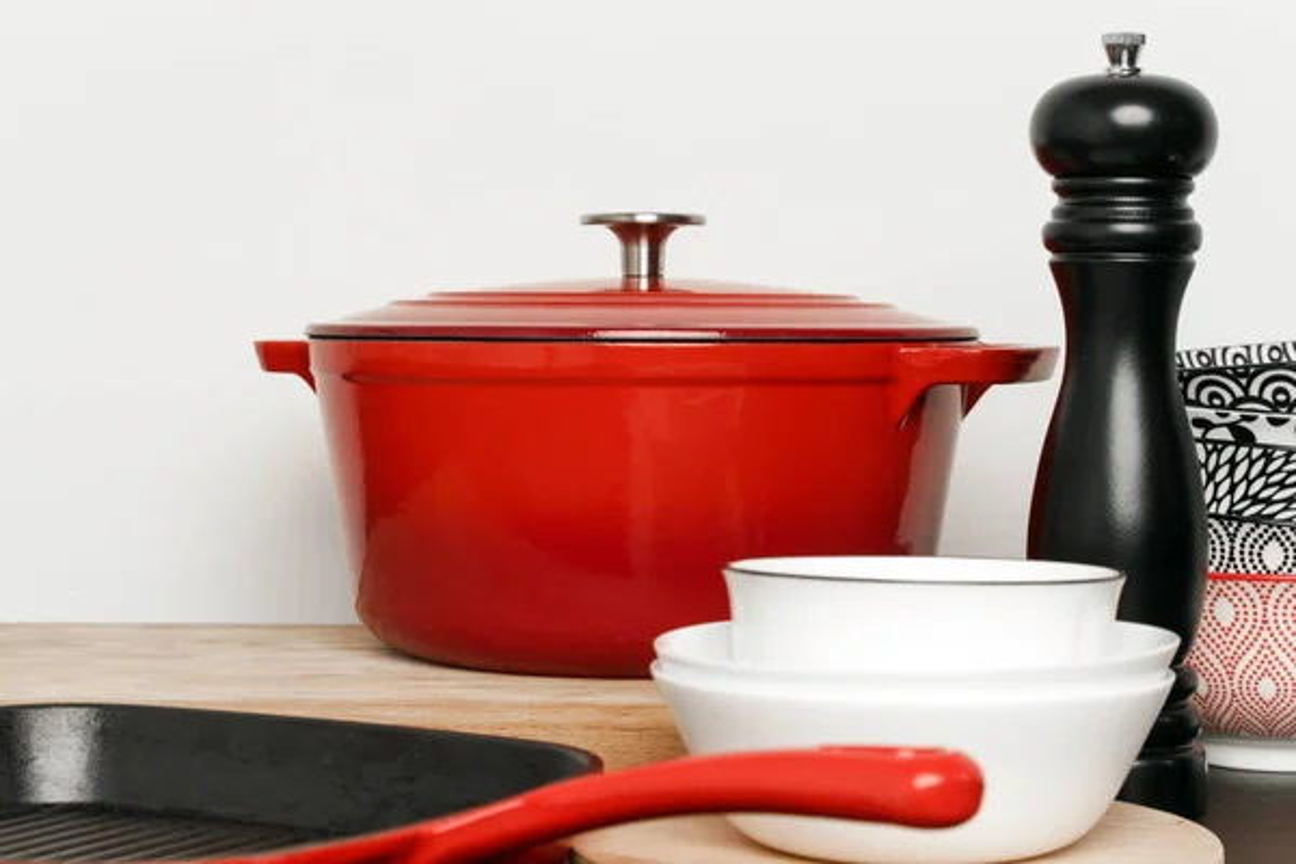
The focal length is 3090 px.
The red pot lid sits 111.7 cm from the camera.
The pot side handle seen at [966, 370] sits 110.5 cm from the camera.
The white ceramic bowl seen at [1102, 668] sits 92.0 cm from the camera.
The red enameled cast iron pot sits 110.7 cm from the camera.
